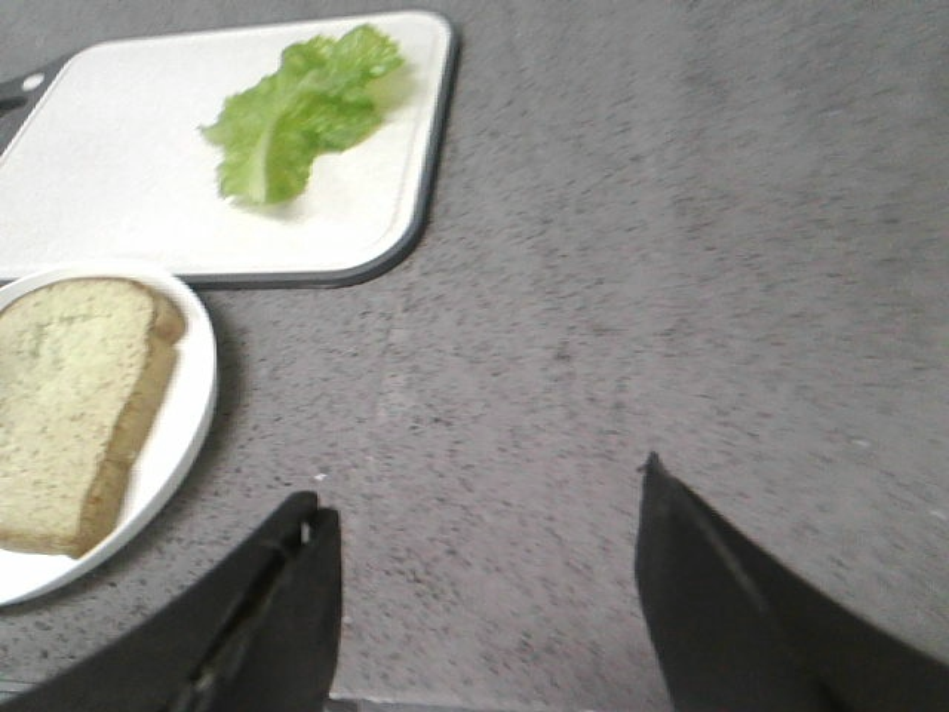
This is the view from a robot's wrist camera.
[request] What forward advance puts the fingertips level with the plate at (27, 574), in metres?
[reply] About 0.155 metres.
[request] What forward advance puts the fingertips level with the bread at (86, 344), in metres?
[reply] About 0.235 metres.
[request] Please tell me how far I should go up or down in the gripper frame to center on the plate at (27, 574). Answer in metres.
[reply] The TCP, moving up or down in gripper coordinates to center on the plate at (27, 574), needs to go 0.130 metres down.
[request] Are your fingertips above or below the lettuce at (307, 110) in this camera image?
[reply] The fingertips appear below the lettuce at (307, 110) in the camera image.
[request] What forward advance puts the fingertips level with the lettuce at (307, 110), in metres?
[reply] About 0.361 metres.
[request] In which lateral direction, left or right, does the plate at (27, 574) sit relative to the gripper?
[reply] Left, that's it.
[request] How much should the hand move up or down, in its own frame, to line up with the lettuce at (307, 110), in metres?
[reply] It's 0.045 metres up in the gripper's frame.
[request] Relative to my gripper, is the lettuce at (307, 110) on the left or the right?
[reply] left
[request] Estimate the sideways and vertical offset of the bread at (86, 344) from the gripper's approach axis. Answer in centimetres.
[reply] Move the gripper 19.1 centimetres left and 5.7 centimetres down.
